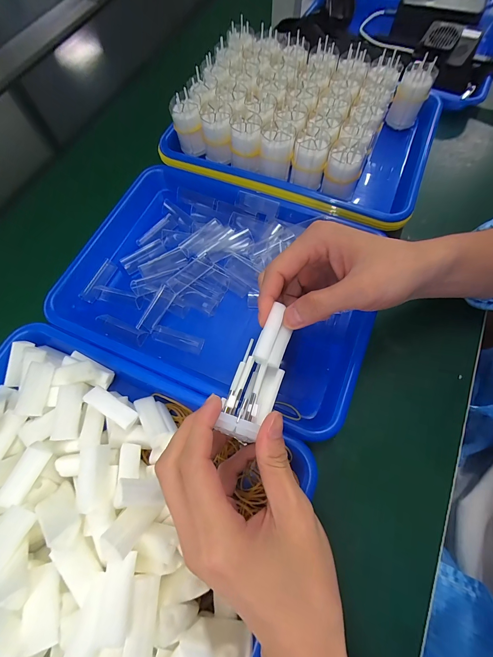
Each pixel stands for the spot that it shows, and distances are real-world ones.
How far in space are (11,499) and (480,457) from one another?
0.472 metres

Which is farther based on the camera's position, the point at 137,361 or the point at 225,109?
the point at 225,109

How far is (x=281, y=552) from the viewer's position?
0.511 feet

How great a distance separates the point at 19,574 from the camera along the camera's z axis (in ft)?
0.643

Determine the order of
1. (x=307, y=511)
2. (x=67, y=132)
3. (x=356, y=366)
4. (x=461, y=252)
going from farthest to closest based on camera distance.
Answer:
1. (x=67, y=132)
2. (x=356, y=366)
3. (x=461, y=252)
4. (x=307, y=511)

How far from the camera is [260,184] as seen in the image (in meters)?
0.353

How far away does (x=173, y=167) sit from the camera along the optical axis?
1.258 feet

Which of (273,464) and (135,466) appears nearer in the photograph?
(273,464)

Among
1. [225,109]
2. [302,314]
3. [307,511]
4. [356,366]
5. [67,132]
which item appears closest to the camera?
[307,511]

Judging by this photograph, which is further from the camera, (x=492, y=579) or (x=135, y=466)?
(x=492, y=579)

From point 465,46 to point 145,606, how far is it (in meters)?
0.766

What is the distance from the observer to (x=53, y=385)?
26.3cm

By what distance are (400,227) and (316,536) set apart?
0.322m

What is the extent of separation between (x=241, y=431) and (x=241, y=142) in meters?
0.326

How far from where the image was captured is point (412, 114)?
0.393 meters

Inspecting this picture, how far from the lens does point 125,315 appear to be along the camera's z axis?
0.327 m

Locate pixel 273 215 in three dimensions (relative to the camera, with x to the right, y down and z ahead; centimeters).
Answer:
(3.3, -13.7, 35.1)

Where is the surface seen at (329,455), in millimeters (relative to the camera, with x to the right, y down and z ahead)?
(79, 122, 278)

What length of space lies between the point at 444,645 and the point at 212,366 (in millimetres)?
308

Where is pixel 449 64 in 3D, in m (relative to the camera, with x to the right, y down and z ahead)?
(0.299, -0.390, 0.427)

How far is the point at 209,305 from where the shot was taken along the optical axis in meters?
0.323

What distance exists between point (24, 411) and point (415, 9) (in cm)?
81.9

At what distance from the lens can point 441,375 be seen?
0.303 m
